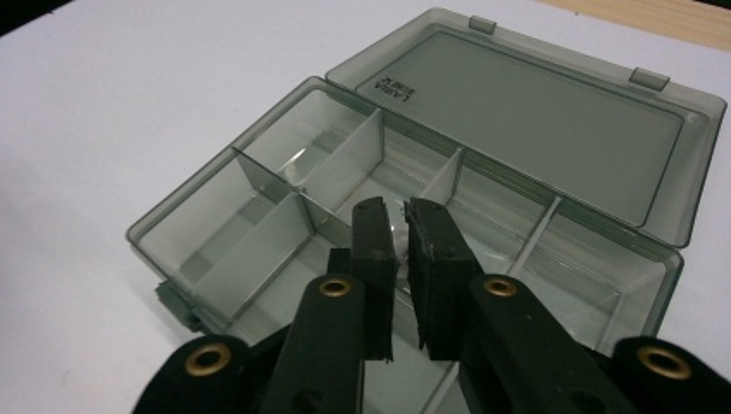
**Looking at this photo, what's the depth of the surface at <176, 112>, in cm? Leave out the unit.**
26.9

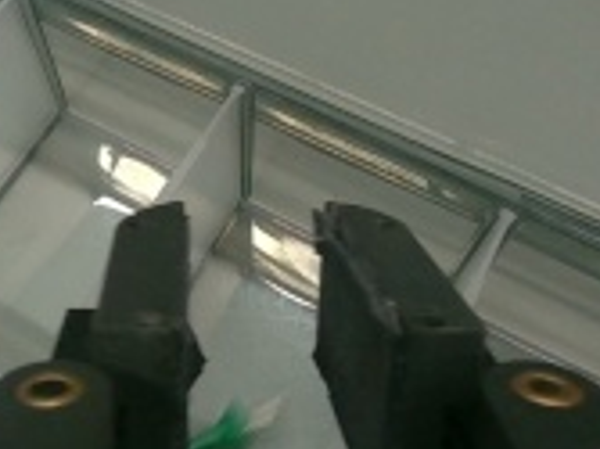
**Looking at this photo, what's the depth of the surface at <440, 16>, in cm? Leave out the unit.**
19.1

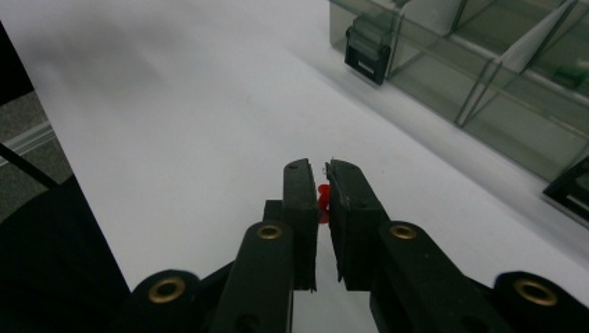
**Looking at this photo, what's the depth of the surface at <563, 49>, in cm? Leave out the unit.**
15.4

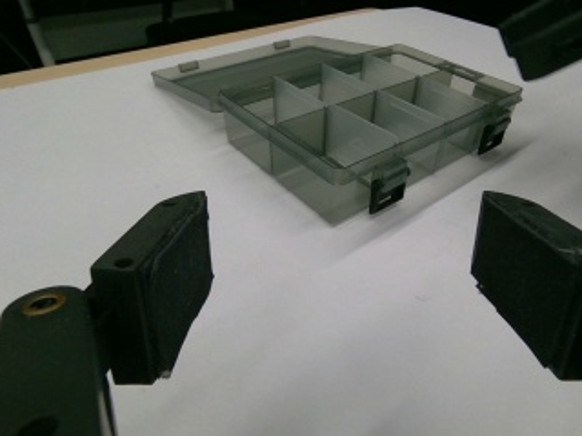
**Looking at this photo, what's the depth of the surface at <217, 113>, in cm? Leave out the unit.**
34.7

